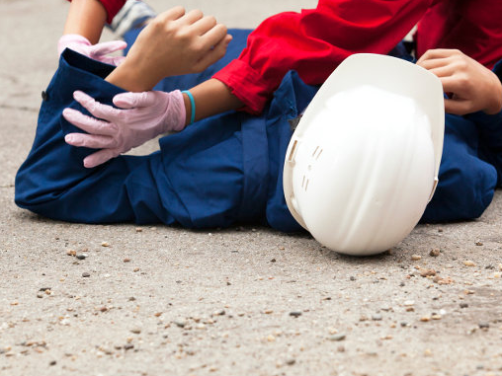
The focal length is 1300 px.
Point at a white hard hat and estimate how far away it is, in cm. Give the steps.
Location: (367, 154)
Edges: (331, 249), (400, 59)
Size in the image = sqrt((400 - 331)^2 + (249 - 59)^2) = 202 px
Real size ≈ 27.2 cm
Depth = focal length * real size / size in the image = 1300 * 27.2 / 202 = 175.0 cm
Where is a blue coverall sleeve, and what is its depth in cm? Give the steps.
Location: (143, 182)
Edges: (31, 150), (268, 182)
Size in the image = sqrt((268 - 31)^2 + (182 - 150)^2) = 239 px
Real size ≈ 36.1 cm
Depth = focal length * real size / size in the image = 1300 * 36.1 / 239 = 196.4 cm
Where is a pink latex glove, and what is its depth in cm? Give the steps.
Location: (124, 121)
Edges: (64, 137), (185, 107)
Size in the image = sqrt((185 - 64)^2 + (137 - 107)^2) = 125 px
Real size ≈ 18.5 cm
Depth = focal length * real size / size in the image = 1300 * 18.5 / 125 = 192.4 cm
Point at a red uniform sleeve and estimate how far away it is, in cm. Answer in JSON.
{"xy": [352, 7], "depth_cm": 192.3}
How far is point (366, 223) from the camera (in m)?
1.749
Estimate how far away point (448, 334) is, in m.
1.598
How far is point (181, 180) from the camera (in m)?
1.956
